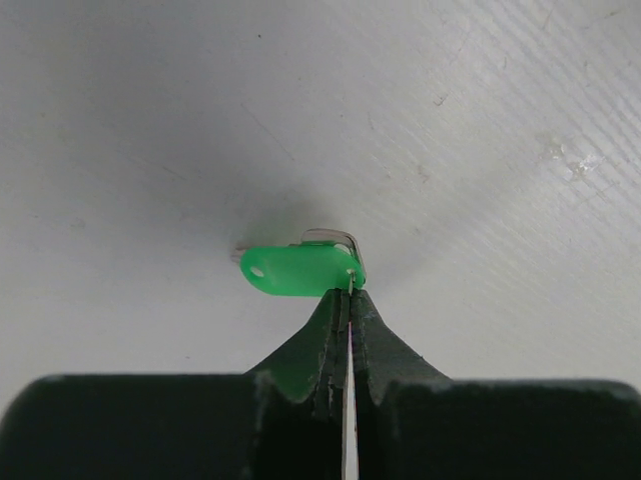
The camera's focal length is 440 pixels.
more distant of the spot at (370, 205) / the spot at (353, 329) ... The spot at (370, 205)
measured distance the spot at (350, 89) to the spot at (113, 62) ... 6.4cm
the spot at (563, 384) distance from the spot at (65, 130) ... 14.6cm
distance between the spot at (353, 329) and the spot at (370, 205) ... 5.7cm
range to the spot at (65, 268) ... 17.3cm
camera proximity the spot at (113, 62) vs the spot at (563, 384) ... The spot at (563, 384)
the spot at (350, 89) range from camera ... 12.2cm
